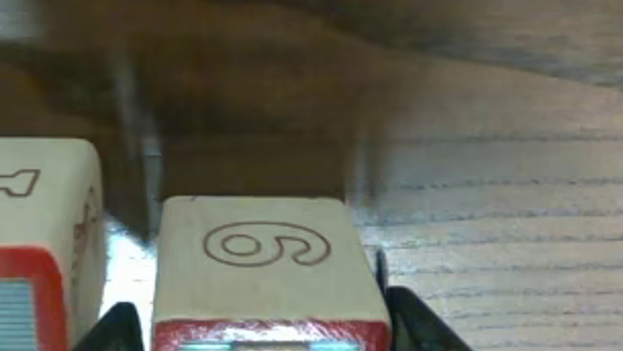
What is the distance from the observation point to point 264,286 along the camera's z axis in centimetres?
8.5

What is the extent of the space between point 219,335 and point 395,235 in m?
0.044

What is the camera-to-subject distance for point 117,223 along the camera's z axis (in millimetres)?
106

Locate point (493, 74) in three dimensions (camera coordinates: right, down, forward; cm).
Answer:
(2.8, -1.6, 10.4)

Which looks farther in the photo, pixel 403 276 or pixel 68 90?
pixel 403 276

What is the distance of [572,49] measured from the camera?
104 millimetres

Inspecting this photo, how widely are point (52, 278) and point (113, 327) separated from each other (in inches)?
0.45

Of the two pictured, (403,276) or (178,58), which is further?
(403,276)

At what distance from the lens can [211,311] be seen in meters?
0.079

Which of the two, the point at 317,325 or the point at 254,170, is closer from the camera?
the point at 317,325

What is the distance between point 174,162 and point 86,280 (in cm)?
2.2

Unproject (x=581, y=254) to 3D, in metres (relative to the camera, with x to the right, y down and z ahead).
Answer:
(0.046, 0.013, 0.122)

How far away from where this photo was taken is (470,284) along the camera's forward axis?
12.1 cm

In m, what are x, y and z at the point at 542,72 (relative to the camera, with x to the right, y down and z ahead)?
(0.035, -0.016, 0.105)

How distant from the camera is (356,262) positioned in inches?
3.59

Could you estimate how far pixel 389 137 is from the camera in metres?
0.106

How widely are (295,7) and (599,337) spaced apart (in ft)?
0.280

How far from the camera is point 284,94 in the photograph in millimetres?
101

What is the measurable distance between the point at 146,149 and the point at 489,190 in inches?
2.22

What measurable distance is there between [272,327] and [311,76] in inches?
1.53

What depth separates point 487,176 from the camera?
4.42 inches
